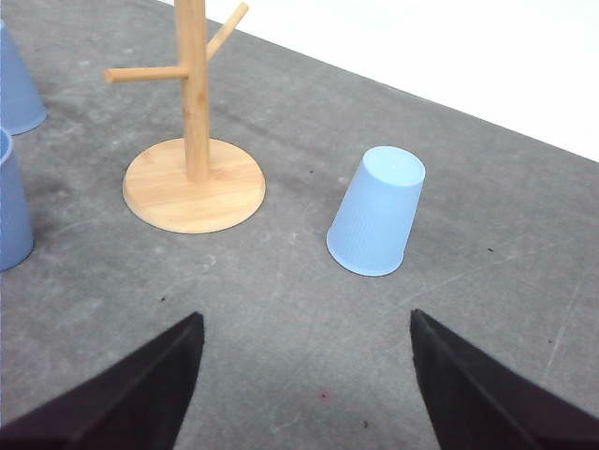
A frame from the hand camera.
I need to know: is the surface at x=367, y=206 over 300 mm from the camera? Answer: yep
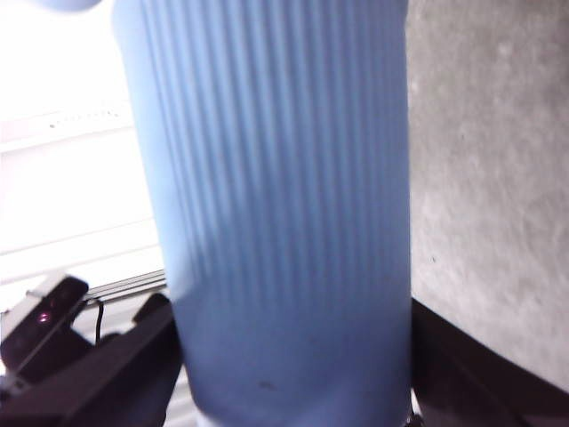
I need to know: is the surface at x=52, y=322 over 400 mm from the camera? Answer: nope
